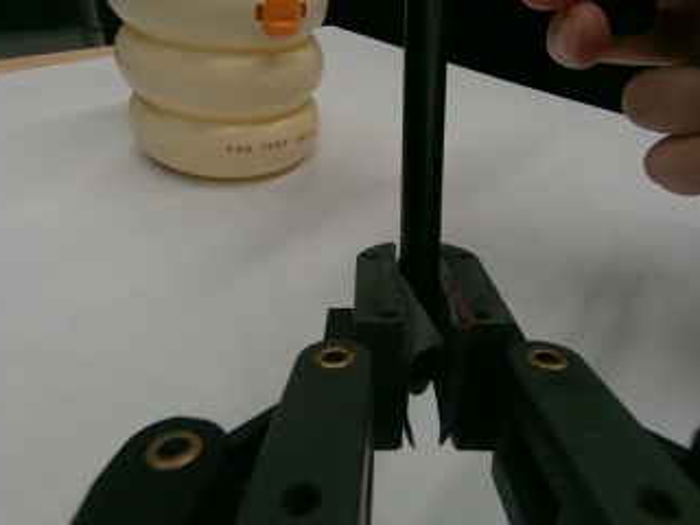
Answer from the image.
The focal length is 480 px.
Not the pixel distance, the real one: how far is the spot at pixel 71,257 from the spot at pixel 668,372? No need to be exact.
Straight line: 0.24 metres.

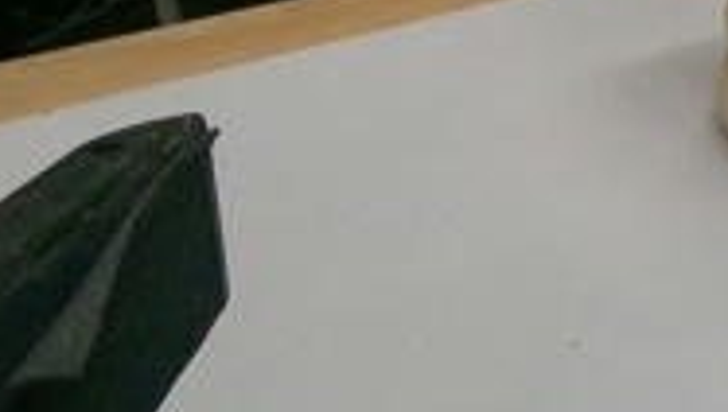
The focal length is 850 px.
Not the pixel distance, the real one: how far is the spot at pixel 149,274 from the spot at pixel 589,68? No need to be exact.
Straight line: 0.33 metres.

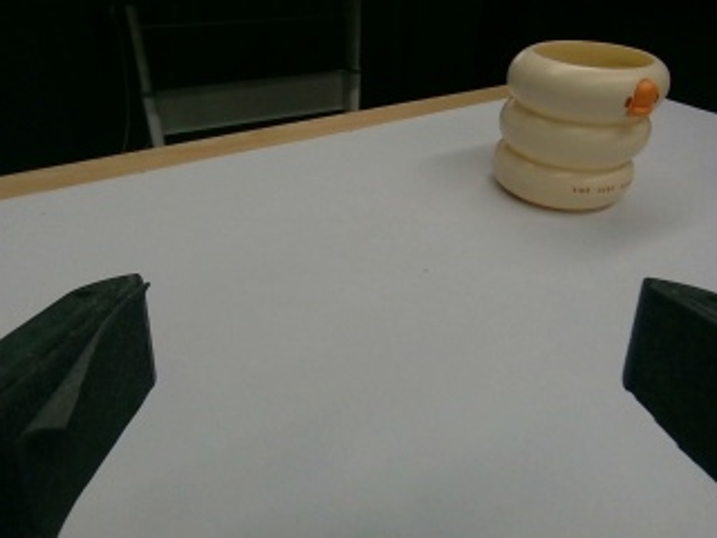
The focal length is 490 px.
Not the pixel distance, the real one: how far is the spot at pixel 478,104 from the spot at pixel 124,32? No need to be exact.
Straight line: 1.29 metres.

